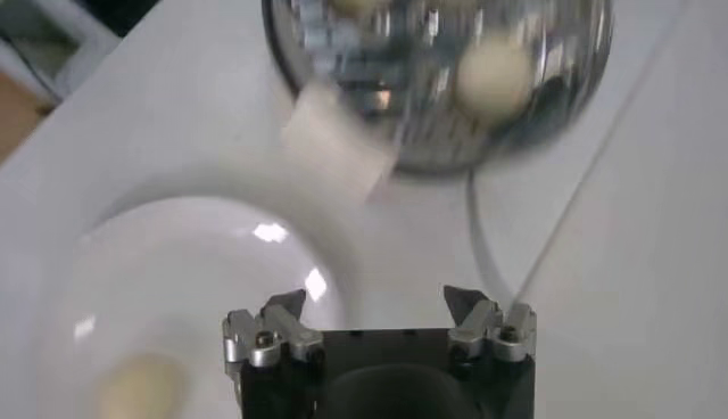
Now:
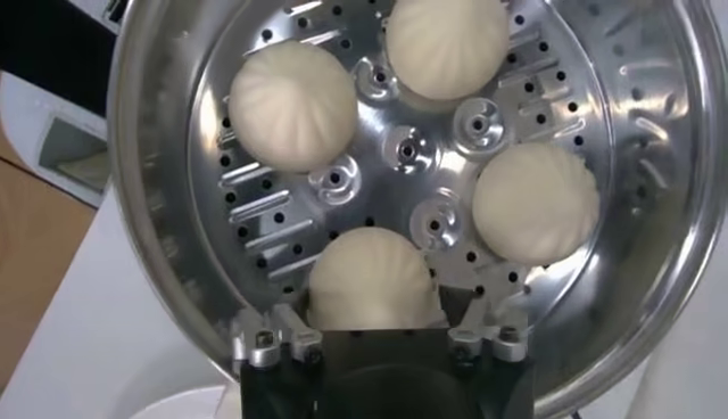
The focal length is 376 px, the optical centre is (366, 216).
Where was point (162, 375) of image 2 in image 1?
[156, 191]
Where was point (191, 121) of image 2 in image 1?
out of view
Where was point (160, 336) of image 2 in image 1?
[162, 158]
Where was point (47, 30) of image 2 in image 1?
out of view
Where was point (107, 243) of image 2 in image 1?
[130, 65]
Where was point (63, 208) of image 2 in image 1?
out of view
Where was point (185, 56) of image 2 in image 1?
out of view
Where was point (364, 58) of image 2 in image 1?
out of view
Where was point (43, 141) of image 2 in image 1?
out of view
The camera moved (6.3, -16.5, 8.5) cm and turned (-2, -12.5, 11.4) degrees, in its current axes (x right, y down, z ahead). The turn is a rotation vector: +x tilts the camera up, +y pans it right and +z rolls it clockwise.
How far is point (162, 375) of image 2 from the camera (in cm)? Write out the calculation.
Match in image 1: (156, 191)
Lens distortion: small
Corrected for the turn = (156, 191) rotated by (2, 12.5, -11.4) degrees = (251, 211)
Shift in y = 211 − 375 = -164 px
Pixels from centre = 211 − 216 = -5 px
Depth = (focal length × move down − pixels from centre × move ahead) / shift = (376 × (-16.5) − (-5) × 8.5) / (-164) = (-6204 − (-42.5)) / (-164) = -6161.5 / (-164) = 37.6 cm
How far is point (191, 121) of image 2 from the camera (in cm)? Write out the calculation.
Match in image 1: out of view, so can't triangulate
Estimated depth ≈ 22.7 cm
